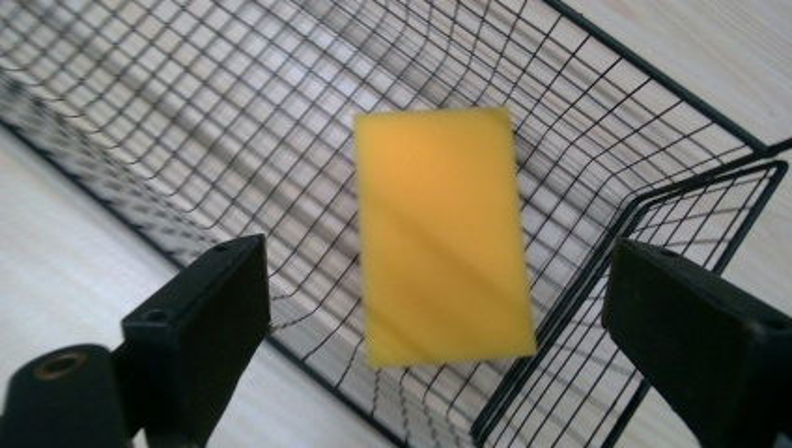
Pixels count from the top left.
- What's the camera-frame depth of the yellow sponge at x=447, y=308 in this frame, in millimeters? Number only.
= 161
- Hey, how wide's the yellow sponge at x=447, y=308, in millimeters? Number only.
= 65
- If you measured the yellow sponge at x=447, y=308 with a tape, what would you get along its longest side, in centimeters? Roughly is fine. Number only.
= 10
